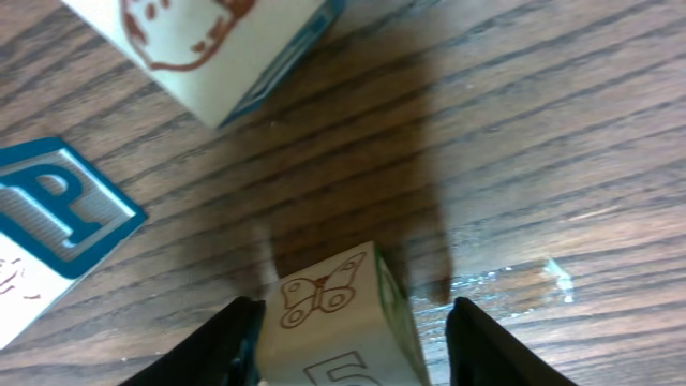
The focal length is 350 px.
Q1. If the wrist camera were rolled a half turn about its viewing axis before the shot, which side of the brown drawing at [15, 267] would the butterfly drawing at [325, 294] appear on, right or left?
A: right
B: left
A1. B

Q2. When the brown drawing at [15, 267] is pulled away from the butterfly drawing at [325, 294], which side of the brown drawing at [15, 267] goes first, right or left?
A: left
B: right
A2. A

